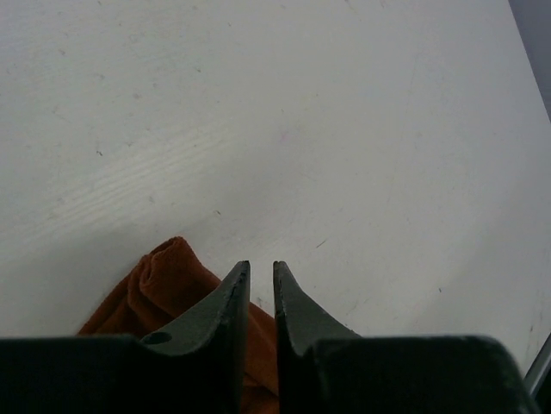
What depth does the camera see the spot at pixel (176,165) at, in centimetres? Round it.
21 cm from the camera.
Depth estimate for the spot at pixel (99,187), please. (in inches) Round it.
7 in.
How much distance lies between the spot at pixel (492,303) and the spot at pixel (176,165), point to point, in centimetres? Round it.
~35 cm
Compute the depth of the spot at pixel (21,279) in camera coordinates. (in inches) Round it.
7 in or so.
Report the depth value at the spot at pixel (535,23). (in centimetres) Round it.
44 cm.
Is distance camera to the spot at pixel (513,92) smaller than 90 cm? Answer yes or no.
Yes.
